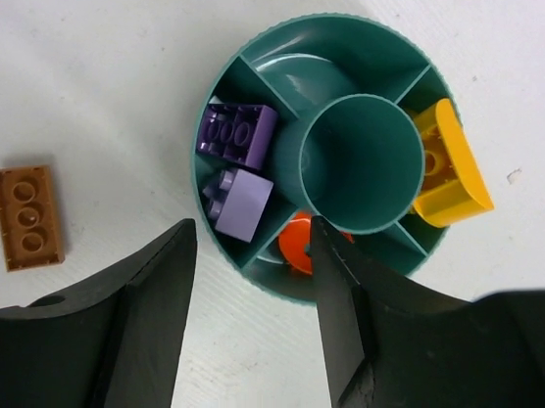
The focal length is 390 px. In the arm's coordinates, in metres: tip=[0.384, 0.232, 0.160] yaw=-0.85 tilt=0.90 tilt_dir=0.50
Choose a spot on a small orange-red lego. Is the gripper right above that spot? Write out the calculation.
Small orange-red lego: at (24, 190)
Spot straight below the gripper: (235, 216)
Offset right in the picture ≈ -0.118 m
Offset up in the picture ≈ 0.012 m
Picture right, in the arm's axes = (cos(yaw), sin(yaw)) = (cos(-0.85), sin(-0.85)) = (0.660, -0.751)
Picture up, in the arm's axes = (-sin(yaw), cos(yaw)) = (0.751, 0.660)
Move = offset right * picture right + offset up * picture up = -0.118 * (0.660, -0.751) + 0.012 * (0.751, 0.660) = (-0.069, 0.097) m
Goal = tip + move = (0.384, 0.232) + (-0.069, 0.097) = (0.315, 0.329) m
Length of the move = sqrt((-0.069)^2 + 0.097^2) = 0.119 m
Lined up (within 0.02 m)? 0.119 >= 0.02, so no
